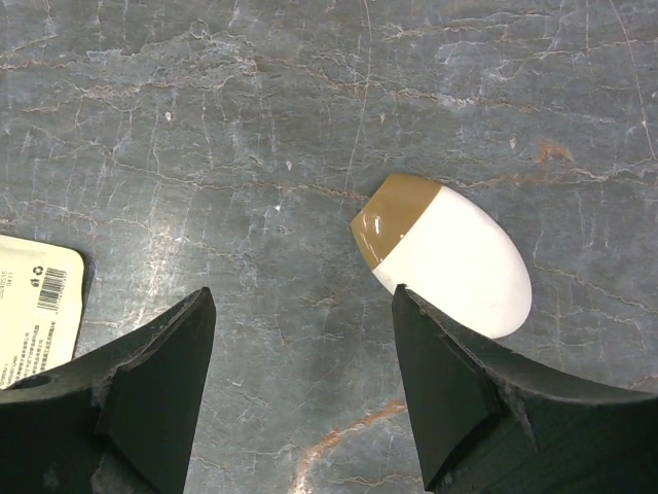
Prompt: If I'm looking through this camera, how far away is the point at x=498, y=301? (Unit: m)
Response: 0.223

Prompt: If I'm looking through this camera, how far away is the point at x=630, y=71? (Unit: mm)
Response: 252

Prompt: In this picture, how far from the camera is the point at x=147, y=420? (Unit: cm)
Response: 8.6

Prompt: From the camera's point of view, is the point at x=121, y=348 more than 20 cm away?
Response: nope

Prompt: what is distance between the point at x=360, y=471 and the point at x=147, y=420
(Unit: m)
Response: 0.180

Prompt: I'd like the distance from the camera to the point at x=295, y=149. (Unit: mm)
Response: 244

